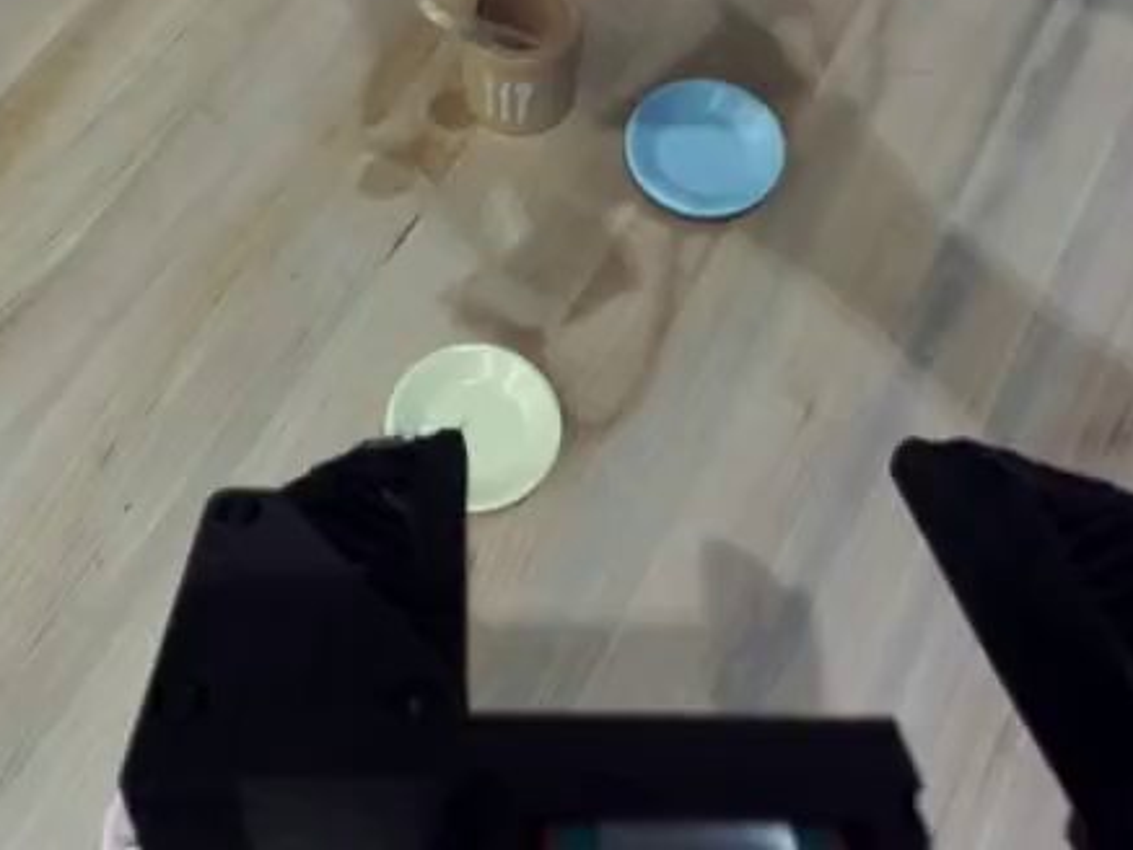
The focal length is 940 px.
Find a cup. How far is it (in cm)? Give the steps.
Location: (519, 50)
Opposite edges: (462, 50), (579, 50)
Size in pixels = 579 − 462 = 117 px
True size ≈ 5.5 cm
Distance from the camera = focal length × true size / size in pixels = 940 × 5.5 / 117 = 44.2 cm
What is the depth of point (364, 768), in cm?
9.8
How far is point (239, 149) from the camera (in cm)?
48.7
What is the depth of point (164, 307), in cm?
45.8
